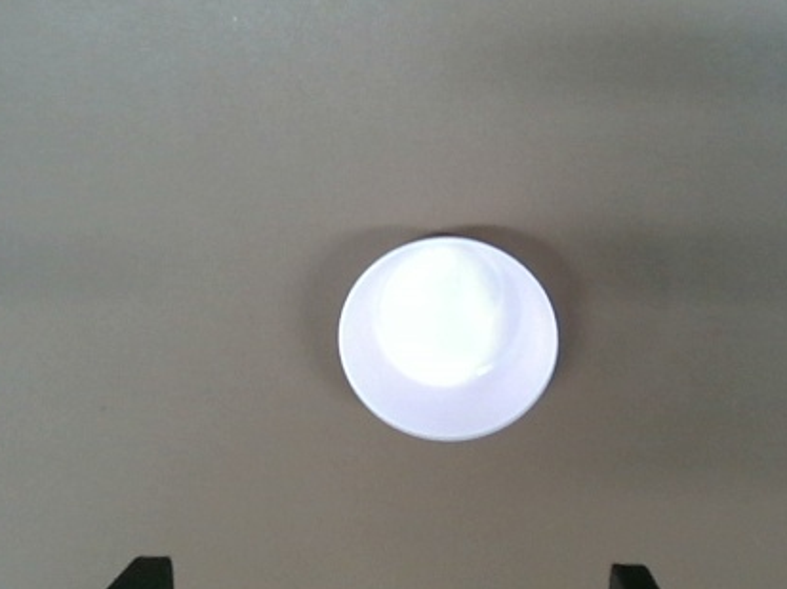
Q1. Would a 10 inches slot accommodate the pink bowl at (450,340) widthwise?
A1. Yep.

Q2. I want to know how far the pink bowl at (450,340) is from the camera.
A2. 43.9 centimetres.

